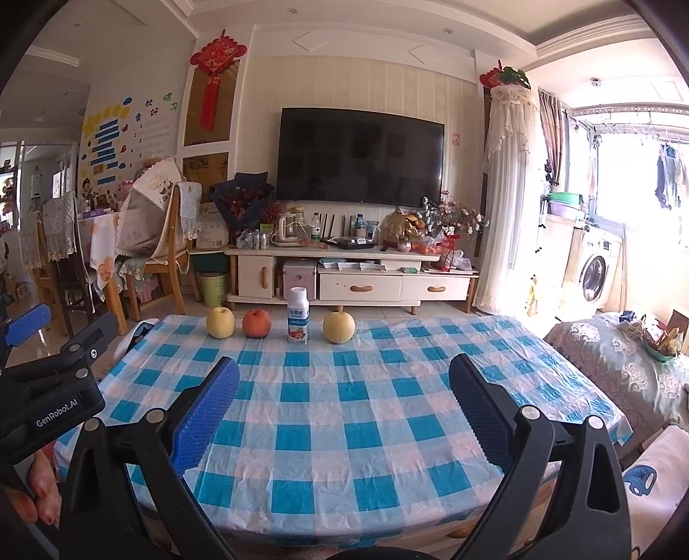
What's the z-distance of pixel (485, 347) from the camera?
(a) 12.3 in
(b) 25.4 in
b
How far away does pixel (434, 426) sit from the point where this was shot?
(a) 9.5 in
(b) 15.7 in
b
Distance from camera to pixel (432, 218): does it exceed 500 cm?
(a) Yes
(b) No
b
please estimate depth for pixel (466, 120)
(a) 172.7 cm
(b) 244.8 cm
a
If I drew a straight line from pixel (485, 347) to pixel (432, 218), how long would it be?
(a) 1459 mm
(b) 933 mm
a
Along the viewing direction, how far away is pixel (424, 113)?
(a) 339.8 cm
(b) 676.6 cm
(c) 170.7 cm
c
